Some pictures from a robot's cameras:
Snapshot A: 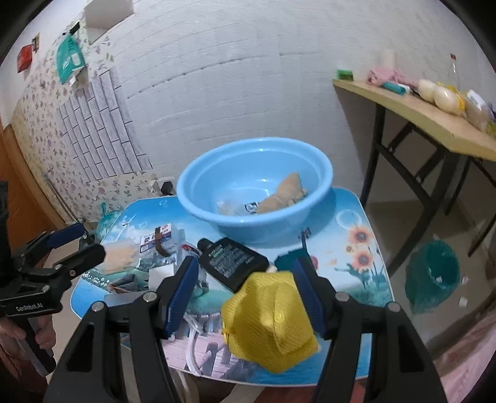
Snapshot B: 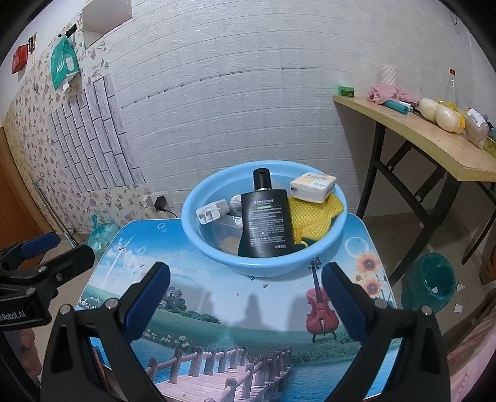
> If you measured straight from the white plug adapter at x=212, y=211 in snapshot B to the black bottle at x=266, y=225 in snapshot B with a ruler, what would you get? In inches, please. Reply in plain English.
Between the white plug adapter at x=212, y=211 in snapshot B and the black bottle at x=266, y=225 in snapshot B, the distance is 4.0 inches.
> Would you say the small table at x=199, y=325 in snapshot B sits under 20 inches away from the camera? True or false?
true
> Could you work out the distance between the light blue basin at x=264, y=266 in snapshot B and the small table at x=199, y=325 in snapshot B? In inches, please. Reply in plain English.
Straight-line distance, the light blue basin at x=264, y=266 in snapshot B to the small table at x=199, y=325 in snapshot B: 5.5 inches.
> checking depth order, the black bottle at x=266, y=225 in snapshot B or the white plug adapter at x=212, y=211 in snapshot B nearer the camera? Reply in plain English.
Between the black bottle at x=266, y=225 in snapshot B and the white plug adapter at x=212, y=211 in snapshot B, the one that comes first in depth is the black bottle.
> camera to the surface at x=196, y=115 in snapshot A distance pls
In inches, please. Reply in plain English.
The depth of the surface at x=196, y=115 in snapshot A is 28.0 inches.
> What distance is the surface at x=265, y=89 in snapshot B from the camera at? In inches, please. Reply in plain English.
Seen from the camera, the surface at x=265, y=89 in snapshot B lies at a depth of 23.4 inches.
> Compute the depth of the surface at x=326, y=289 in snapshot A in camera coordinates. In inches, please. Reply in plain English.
From the lens, the surface at x=326, y=289 in snapshot A is about 3.2 inches away.
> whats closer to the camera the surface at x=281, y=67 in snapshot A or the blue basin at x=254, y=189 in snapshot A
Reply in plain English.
Looking at the surface at x=281, y=67 in snapshot A and the blue basin at x=254, y=189 in snapshot A, the camera sits closer to the blue basin at x=254, y=189 in snapshot A.
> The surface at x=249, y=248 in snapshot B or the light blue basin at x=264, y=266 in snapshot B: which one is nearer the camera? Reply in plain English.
From the camera's viewpoint, the closer of the surface at x=249, y=248 in snapshot B and the light blue basin at x=264, y=266 in snapshot B is the light blue basin at x=264, y=266 in snapshot B.
